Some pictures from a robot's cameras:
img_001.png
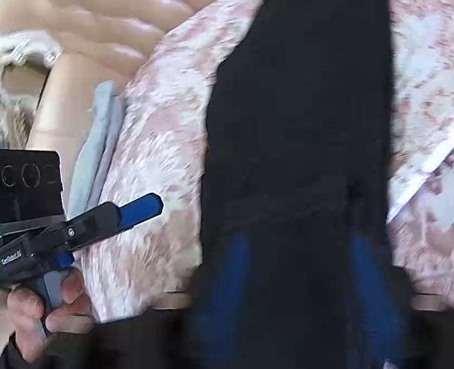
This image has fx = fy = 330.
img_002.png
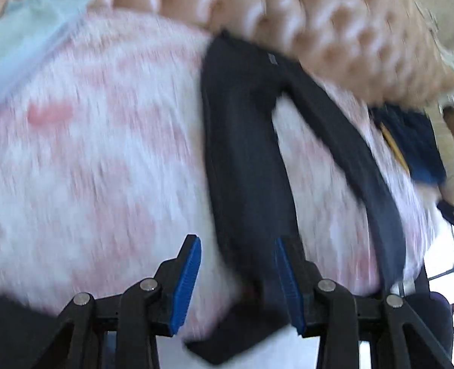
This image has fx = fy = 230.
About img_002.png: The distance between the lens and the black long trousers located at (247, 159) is 25 cm.
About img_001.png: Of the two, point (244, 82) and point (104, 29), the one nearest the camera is point (244, 82).
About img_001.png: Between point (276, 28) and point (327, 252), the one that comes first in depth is point (327, 252).
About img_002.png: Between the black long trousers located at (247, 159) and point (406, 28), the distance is 86 cm.
